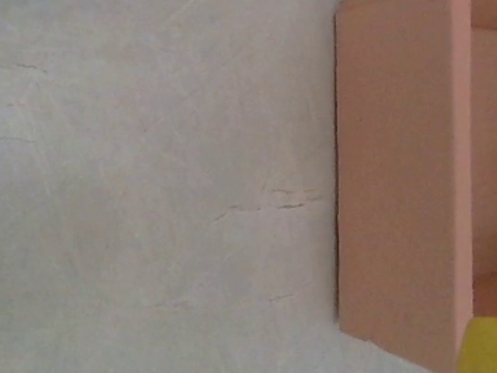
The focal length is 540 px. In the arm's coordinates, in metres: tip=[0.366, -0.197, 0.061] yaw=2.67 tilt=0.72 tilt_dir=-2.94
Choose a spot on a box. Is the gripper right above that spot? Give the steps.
Box: at (485, 70)
Going straight down, the gripper lands at: (86, 291)
Error right in the image ≈ 0.153 m
Error up in the image ≈ 0.059 m
Image right, in the arm's axes = (cos(yaw), sin(yaw)) = (cos(2.67), sin(2.67)) = (-0.891, 0.454)
Image up, in the arm's axes = (-sin(yaw), cos(yaw)) = (-0.454, -0.891)
Move = error right · image right + error up · image up = 0.153 · (-0.891, 0.454) + 0.059 · (-0.454, -0.891) = (-0.163, 0.017) m
Goal = tip + move = (0.366, -0.197) + (-0.163, 0.017) = (0.203, -0.180) m
Length of the move = √((-0.163)² + 0.017²) = 0.164 m
Lined up (within 0.02 m)? 0.164 ≥ 0.02, so no
